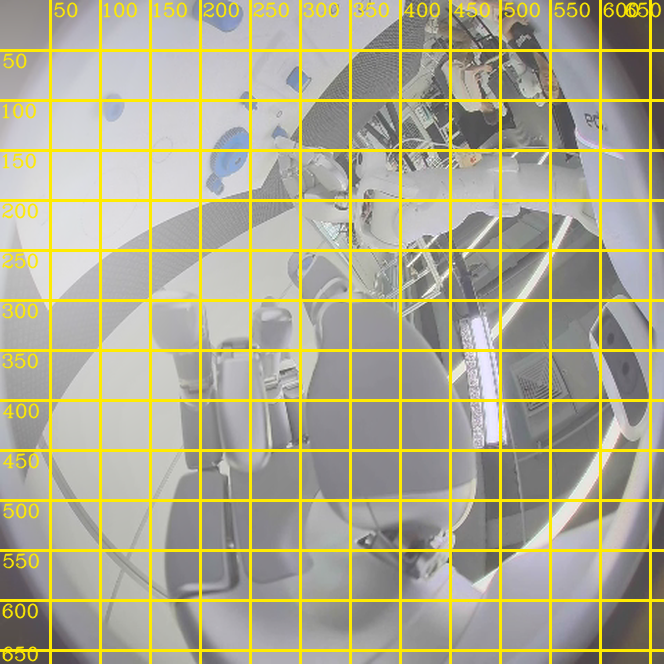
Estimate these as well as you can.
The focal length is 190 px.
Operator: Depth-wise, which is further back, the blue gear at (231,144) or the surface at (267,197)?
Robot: surface at (267,197)
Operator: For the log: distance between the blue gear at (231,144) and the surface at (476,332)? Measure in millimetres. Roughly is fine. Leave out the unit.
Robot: 779
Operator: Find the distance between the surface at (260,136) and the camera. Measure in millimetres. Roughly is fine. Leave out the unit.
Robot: 217
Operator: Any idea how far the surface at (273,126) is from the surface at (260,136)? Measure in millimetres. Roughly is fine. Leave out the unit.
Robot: 24
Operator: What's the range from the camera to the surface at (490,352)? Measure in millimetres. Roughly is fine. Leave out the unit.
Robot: 489
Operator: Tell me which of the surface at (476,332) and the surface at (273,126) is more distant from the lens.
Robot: surface at (476,332)
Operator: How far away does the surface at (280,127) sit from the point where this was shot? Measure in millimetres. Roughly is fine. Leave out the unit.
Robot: 227
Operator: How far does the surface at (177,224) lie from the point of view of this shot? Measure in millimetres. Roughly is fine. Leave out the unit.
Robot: 217
